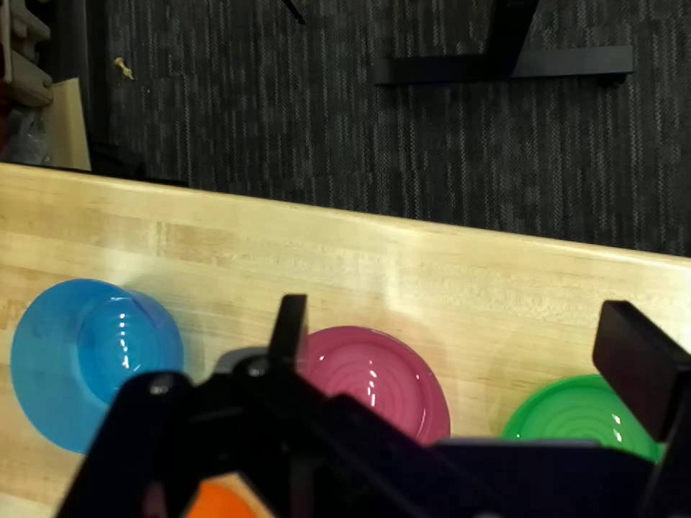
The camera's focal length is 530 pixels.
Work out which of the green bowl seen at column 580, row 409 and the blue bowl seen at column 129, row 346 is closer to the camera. the green bowl
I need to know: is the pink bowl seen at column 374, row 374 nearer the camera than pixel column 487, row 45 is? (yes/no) yes
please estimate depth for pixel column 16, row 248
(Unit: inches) 16.7 in
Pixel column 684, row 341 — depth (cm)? 32.8 cm
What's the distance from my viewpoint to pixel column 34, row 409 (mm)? 379 mm
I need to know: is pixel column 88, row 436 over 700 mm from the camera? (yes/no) no
